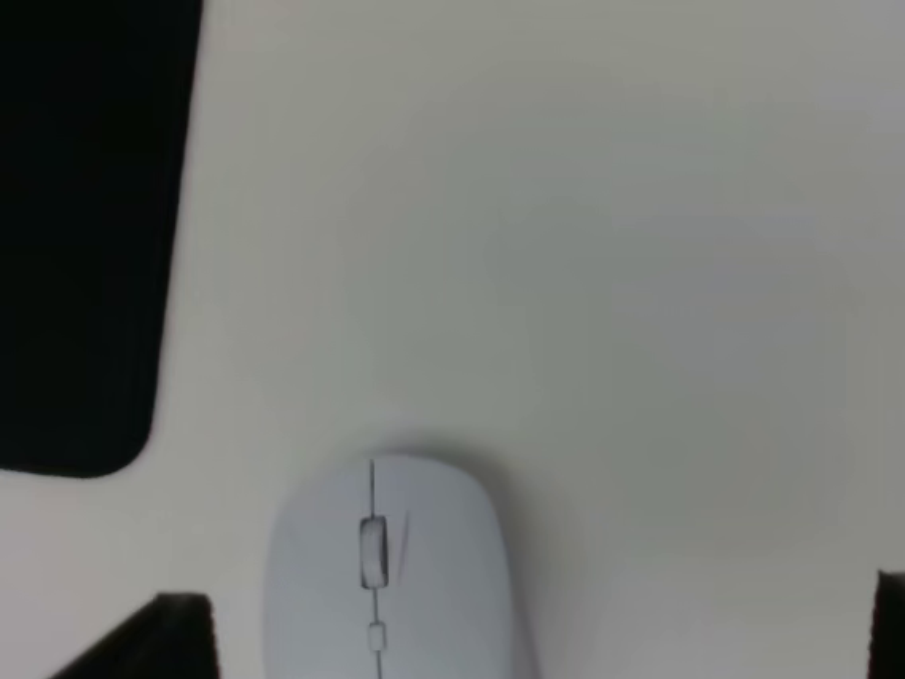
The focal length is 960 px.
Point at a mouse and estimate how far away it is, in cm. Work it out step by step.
Position in the image: (389, 606)
Edge pixels: (263, 608), (518, 608)
Apparent size = 518 − 263 = 255 px
True size ≈ 6.2 cm
Distance = focal length × true size ÷ apparent size = 960 × 6.2 ÷ 255 = 23.3 cm
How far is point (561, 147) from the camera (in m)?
0.244
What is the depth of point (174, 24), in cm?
25.5
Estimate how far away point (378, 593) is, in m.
0.227
